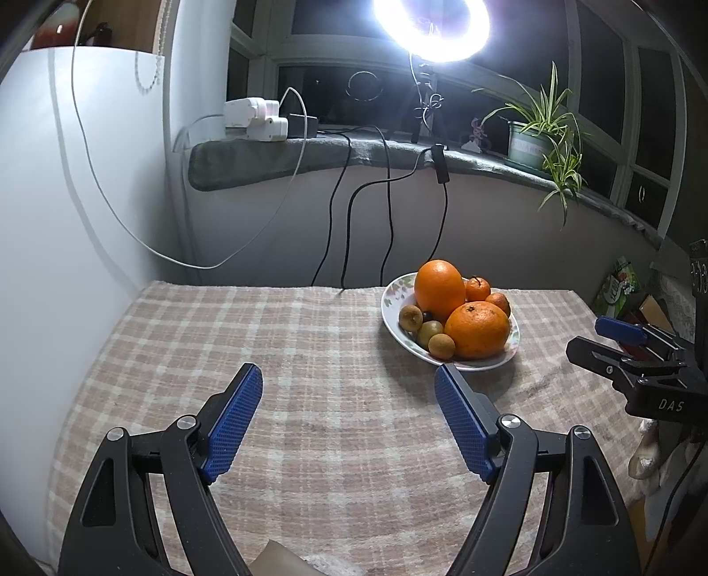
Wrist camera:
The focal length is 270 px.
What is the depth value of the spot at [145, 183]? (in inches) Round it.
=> 13
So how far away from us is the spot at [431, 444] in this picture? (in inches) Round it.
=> 8
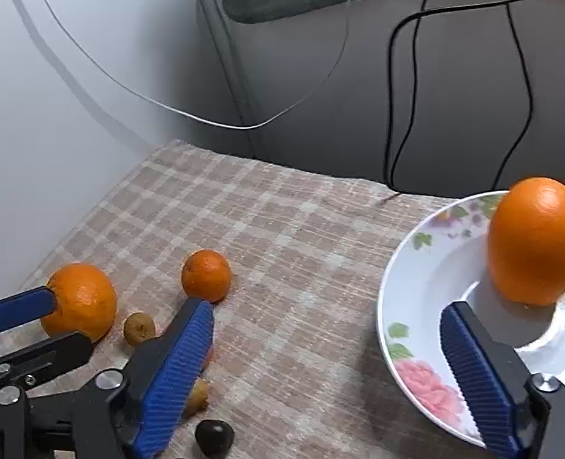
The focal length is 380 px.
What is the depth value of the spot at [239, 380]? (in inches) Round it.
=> 9
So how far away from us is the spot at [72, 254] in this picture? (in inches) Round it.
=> 15
